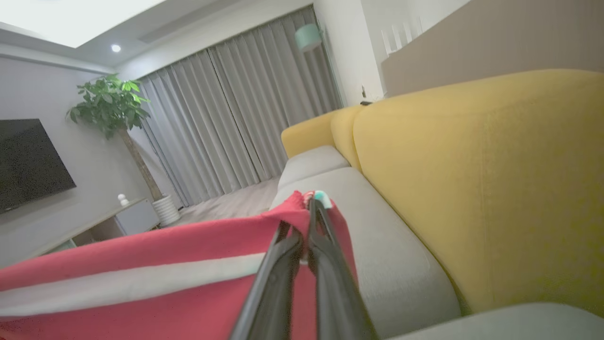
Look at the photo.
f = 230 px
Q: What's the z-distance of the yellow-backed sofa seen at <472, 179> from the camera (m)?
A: Roughly 0.39 metres.
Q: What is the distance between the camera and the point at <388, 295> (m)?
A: Roughly 0.51 metres.
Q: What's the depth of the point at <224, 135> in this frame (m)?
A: Roughly 3.37 metres.
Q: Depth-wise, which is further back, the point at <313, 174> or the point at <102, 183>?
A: The point at <102, 183>.
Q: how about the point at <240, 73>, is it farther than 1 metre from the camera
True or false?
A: True.
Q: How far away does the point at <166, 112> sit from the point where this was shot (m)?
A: Roughly 3.28 metres.
